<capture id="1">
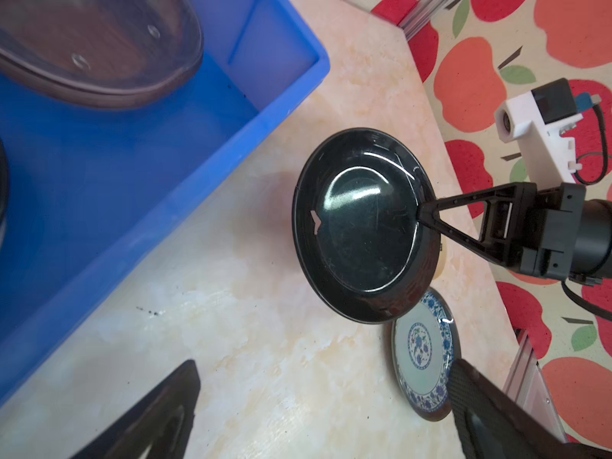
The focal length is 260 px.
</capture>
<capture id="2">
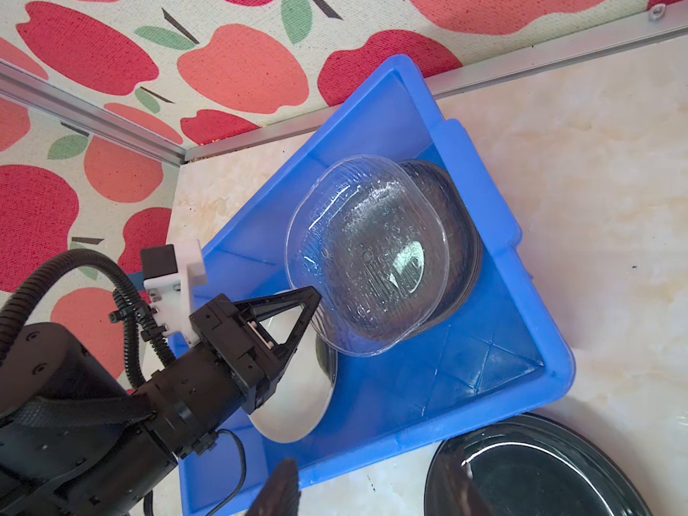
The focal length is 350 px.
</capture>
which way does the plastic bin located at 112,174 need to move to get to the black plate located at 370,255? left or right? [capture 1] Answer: right
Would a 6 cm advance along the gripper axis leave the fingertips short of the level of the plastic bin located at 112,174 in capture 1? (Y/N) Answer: Y
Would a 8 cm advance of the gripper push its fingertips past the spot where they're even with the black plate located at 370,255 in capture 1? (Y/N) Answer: N
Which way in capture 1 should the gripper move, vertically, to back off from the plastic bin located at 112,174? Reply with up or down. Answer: down
